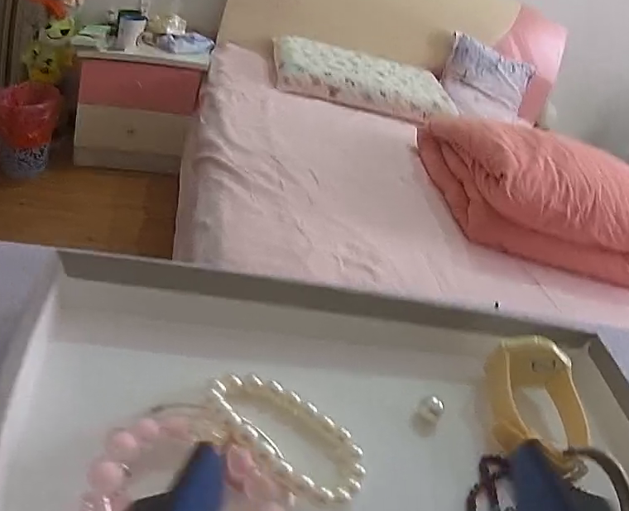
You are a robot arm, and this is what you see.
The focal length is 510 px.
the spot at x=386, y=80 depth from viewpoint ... 169.5 centimetres.
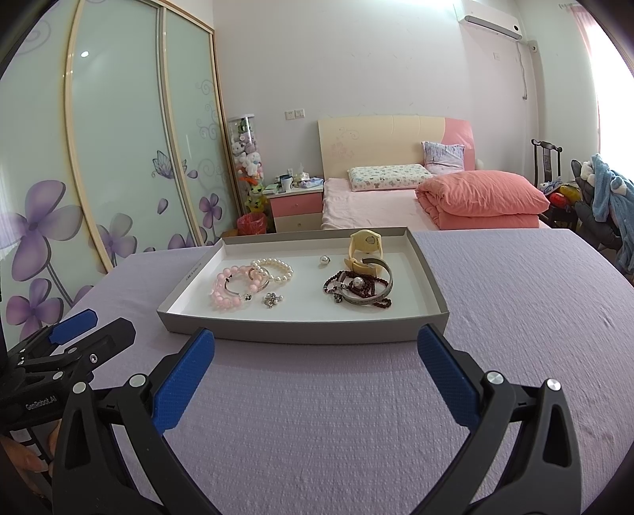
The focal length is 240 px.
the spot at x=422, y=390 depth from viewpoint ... 16.7 centimetres.
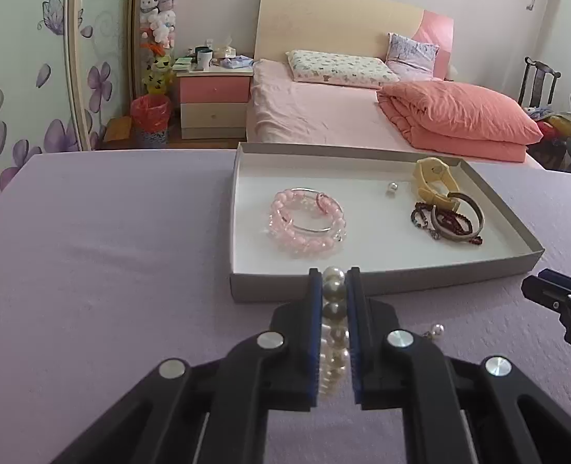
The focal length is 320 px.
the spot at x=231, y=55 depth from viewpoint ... 176.3 centimetres.
